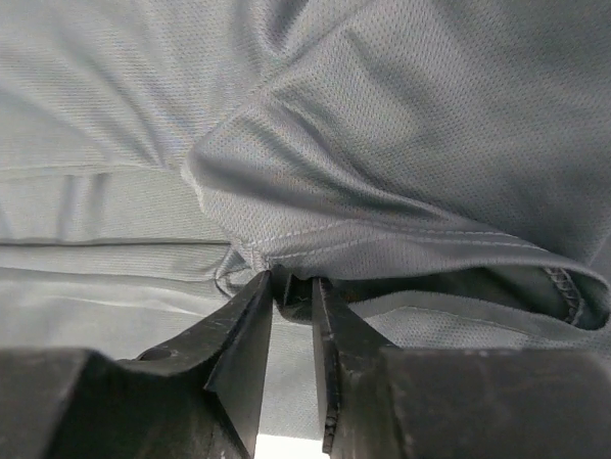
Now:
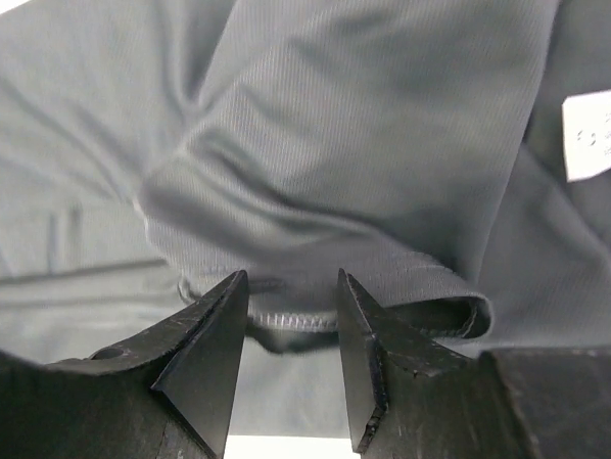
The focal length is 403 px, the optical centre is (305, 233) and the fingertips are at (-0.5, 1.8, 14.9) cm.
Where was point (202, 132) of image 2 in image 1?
[283, 87]
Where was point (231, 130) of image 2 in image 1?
[320, 87]
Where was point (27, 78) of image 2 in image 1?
[60, 3]
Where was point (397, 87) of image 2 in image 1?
[540, 56]
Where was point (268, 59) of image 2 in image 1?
[391, 4]
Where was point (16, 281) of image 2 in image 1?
[18, 245]
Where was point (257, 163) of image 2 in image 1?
[345, 129]
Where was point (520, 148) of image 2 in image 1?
out of view
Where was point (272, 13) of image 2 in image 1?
out of view
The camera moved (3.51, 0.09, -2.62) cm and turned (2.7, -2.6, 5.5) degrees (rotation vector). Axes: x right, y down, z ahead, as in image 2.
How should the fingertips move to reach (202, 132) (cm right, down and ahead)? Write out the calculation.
Same point in image 1: (283, 87)
Lens distortion: small
Without the rotation = (283, 87) rotated by (-2.7, 2.6, -5.5) degrees = (289, 110)
Shift in x = 289 − 202 = 87 px
Pixels from centre = 289 − 305 = -16 px
Depth = (focal length × move right − pixels from centre × move ahead) / shift = (403 × 3.51 − (-16) × (-2.62)) / 87 = (1414.53 − 41.92) / 87 = 1372.61 / 87 = 15.8 cm
Right of the camera = (x − centre x) × depth / focal length = (202 − 305) × 15.8 / 403 = -4.0 cm
Down from the camera = (y − centre y) × depth / focal length = (132 − 233) × 15.8 / 403 = -4.0 cm
From the fingertips = (right, down, depth) − fingertips = (-4.0, -4.0, 15.8) − (-0.5, 1.8, 14.9) = (-3.5, -5.8, 0.9) cm
If I closed now, would that point be between the fingertips? no
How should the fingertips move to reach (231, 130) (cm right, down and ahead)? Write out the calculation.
Same point in image 1: (320, 87)
Lens distortion: small
Without the rotation = (320, 87) rotated by (-2.7, 2.6, -5.5) degrees = (325, 106)
Shift in x = 325 − 231 = 94 px
Pixels from centre = 325 − 305 = 20 px
Depth = (focal length × move right − pixels from centre × move ahead) / shift = (403 × 3.51 − 20 × (-2.62)) / 94 = (1414.53 − (-52.4)) / 94 = 1466.93 / 94 = 15.6 cm
Right of the camera = (x − centre x) × depth / focal length = (231 − 305) × 15.6 / 403 = -2.9 cm
Down from the camera = (y − centre y) × depth / focal length = (130 − 233) × 15.6 / 403 = -4.0 cm
From the fingertips = (right, down, depth) − fingertips = (-2.9, -4.0, 15.6) − (-0.5, 1.8, 14.9) = (-2.4, -5.8, 0.7) cm
If I closed now, would that point be between the fingertips? no
